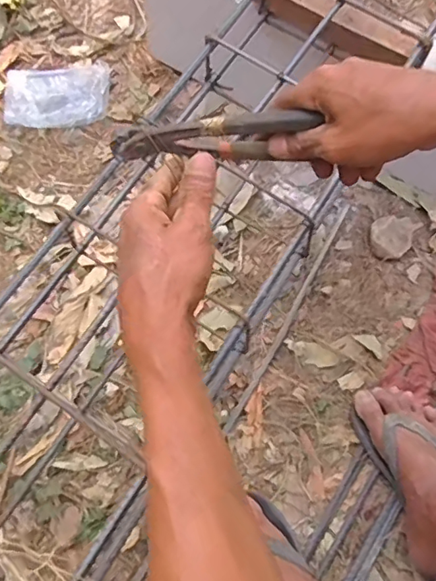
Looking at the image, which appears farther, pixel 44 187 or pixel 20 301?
pixel 44 187

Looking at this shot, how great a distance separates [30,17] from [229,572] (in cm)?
103.8

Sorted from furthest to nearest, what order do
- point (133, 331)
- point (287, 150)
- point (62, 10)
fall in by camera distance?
point (62, 10) > point (287, 150) > point (133, 331)

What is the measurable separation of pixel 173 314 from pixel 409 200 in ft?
2.196

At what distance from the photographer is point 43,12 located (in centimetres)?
99.5

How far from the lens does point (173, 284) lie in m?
0.327

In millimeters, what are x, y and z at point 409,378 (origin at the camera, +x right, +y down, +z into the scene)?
(277, 127, 756)

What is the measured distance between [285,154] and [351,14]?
408mm

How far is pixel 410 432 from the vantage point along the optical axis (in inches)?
26.81

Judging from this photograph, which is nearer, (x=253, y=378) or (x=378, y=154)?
(x=378, y=154)

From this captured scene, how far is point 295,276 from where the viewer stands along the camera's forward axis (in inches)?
31.91

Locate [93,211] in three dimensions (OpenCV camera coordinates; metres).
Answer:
(-0.205, -0.131, 0.869)

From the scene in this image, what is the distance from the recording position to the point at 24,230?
0.867 metres

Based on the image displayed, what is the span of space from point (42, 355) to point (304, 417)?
38.6 centimetres

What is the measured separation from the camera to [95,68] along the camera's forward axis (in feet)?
3.107

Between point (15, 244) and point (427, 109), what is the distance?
2.313ft

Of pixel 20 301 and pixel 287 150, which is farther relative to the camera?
pixel 20 301

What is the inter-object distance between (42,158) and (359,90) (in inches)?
27.12

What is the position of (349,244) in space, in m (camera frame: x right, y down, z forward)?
(0.213, -0.074, 0.842)

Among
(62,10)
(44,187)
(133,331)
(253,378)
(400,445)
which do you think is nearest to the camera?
(133,331)

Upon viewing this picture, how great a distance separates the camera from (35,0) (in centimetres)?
99.9

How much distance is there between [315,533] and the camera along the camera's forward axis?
2.261 feet

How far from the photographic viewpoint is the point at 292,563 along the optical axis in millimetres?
621
